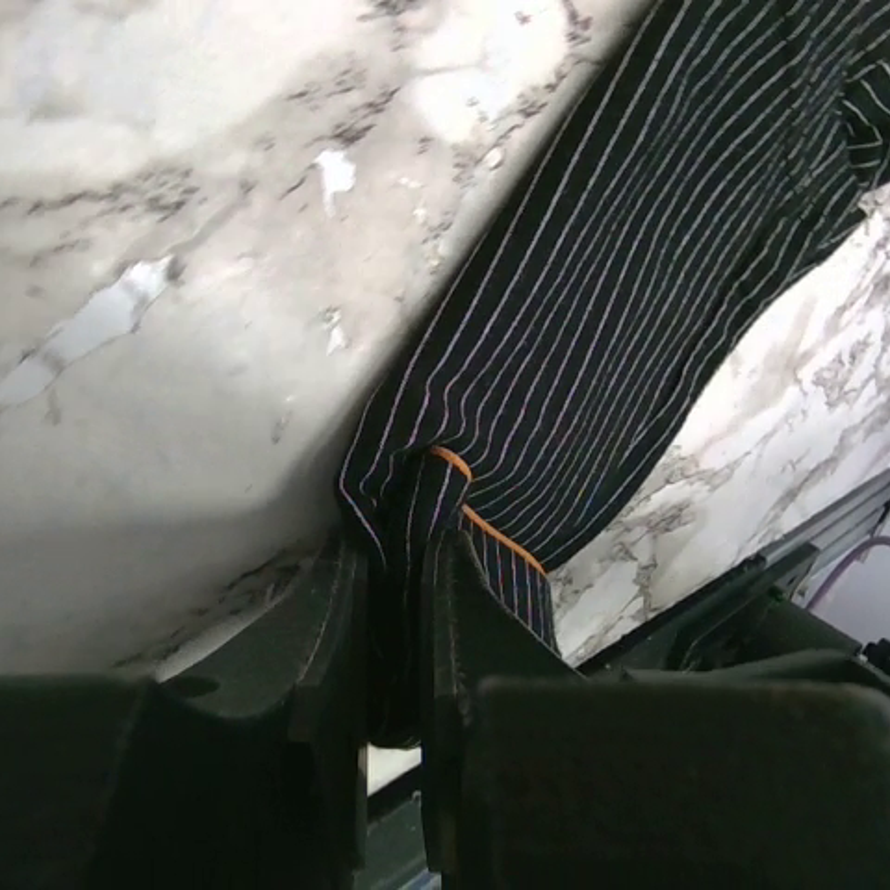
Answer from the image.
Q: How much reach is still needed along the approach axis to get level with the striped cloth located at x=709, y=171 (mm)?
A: 82 mm
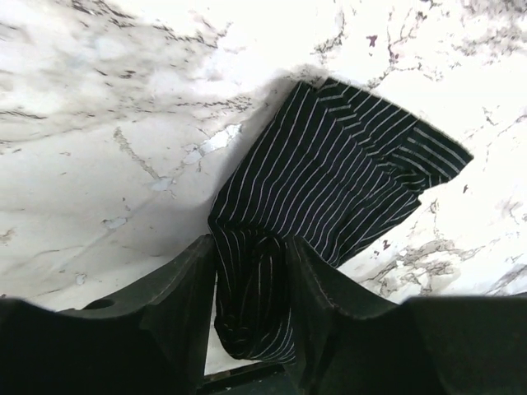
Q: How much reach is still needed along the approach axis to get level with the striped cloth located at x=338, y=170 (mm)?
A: 36 mm
